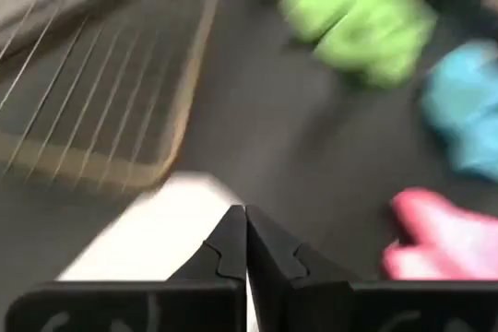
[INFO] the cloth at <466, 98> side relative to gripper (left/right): Right
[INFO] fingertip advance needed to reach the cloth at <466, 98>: 30.5 centimeters
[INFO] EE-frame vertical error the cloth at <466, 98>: 1.0 centimeters up
